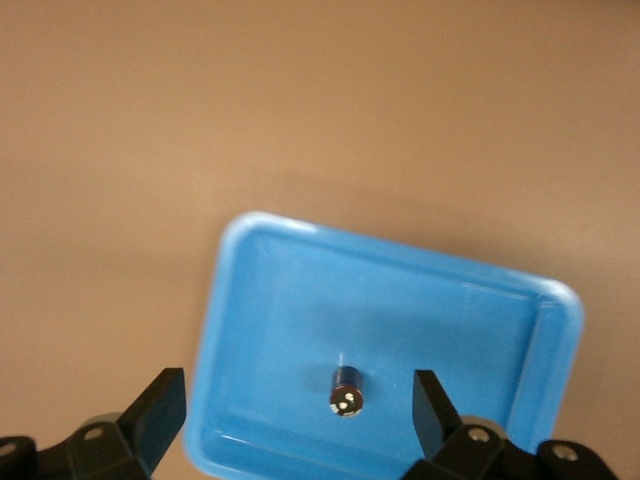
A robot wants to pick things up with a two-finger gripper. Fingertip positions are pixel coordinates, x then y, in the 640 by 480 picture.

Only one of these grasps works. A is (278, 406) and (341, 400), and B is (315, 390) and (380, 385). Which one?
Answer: B

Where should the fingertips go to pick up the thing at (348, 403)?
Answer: [[320, 385], [373, 388]]

